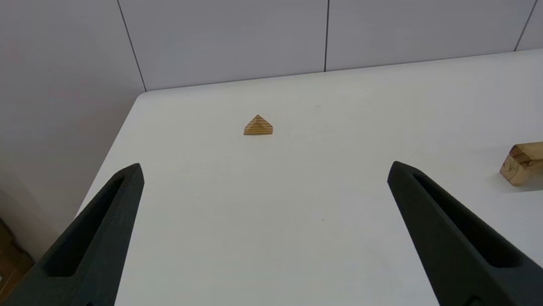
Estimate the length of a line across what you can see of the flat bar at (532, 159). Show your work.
Actual size ≈ 4.1 cm
Edges: (531, 142), (534, 177)
Size in the image = √((534 − 531)² + (177 − 142)²) = 35 px
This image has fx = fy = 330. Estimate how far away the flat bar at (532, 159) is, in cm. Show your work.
Distance = focal length × actual size / size in the image = 330 × 4.1 / 35 = 38.7 cm
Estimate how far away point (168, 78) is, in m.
0.718
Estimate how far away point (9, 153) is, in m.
0.843
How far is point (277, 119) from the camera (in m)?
0.572
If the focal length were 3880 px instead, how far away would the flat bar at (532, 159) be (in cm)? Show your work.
Distance = focal length × actual size / size in the image = 3880 × 4.1 / 35 = 454.5 cm
